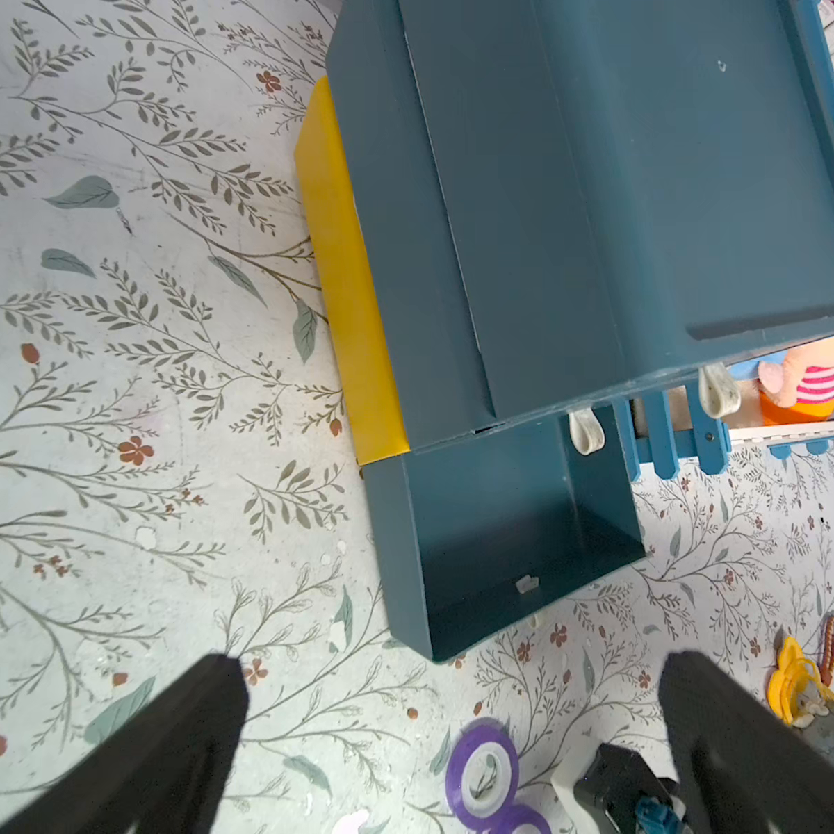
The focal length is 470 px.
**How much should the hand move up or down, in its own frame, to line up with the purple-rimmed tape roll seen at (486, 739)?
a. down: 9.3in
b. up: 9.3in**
a. down: 9.3in

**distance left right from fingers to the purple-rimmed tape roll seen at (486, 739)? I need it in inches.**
Right: 0.6in

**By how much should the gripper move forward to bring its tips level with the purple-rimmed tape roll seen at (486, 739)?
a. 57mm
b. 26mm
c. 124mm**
c. 124mm

